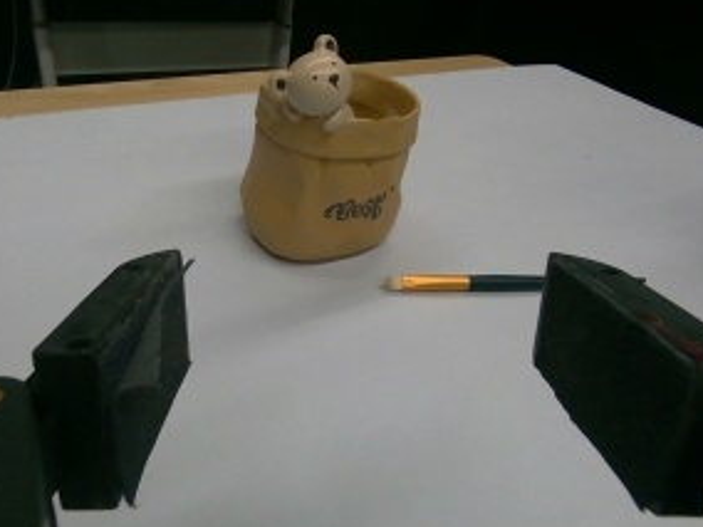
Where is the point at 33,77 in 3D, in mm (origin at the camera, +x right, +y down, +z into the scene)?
(-920, -538, 1469)

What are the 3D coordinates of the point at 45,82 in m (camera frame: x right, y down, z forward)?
(-0.856, -0.507, 1.426)

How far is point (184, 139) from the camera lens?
35.8 cm

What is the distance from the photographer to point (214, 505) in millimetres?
165

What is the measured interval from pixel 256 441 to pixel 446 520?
0.068m

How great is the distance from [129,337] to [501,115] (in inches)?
18.64

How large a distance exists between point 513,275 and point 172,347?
228 millimetres

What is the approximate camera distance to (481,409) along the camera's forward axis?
0.219 m

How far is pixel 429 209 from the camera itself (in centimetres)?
33.9

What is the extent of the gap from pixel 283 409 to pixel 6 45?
1660mm

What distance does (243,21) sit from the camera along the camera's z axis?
1.645m

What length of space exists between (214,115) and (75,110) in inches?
4.45

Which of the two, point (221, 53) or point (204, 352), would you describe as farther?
point (221, 53)

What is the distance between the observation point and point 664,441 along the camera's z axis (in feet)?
0.241

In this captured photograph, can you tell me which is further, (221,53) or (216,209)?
(221,53)

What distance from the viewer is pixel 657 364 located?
0.242 feet

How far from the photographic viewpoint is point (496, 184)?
1.250 feet

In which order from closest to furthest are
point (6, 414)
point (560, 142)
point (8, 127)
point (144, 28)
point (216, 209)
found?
point (6, 414) < point (216, 209) < point (8, 127) < point (560, 142) < point (144, 28)

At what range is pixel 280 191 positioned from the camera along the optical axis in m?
0.251

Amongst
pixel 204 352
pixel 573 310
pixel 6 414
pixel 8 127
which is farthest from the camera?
pixel 8 127

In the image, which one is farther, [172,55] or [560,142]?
[172,55]

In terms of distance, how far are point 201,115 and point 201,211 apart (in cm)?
13.4

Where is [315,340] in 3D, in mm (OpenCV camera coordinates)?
(-16, 33, 231)
